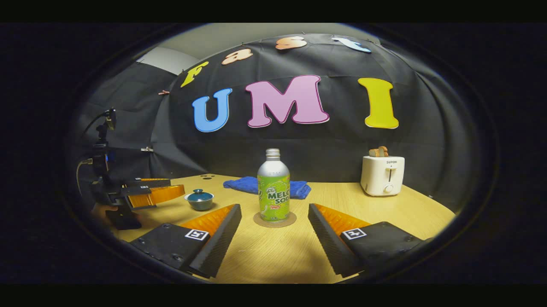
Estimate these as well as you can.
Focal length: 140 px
Check whether the distance from the camera to point column 365, row 188 exceeds 200 mm.
[A] No [B] Yes

B

Check whether the distance from the camera to point column 259, row 62 exceeds 900 mm.
[A] No [B] Yes

A

Check whether the distance from the camera to point column 190, row 168 exceeds 2000 mm.
[A] No [B] Yes

A

Check whether the distance from the camera to point column 213, row 119 exceeds 1300 mm.
[A] Yes [B] No

B

Check whether the distance from the camera to point column 239, row 105 exceeds 300 mm.
[A] No [B] Yes

B

Check whether the distance from the camera to point column 239, row 247 exceeds 83 mm.
[A] No [B] Yes

B

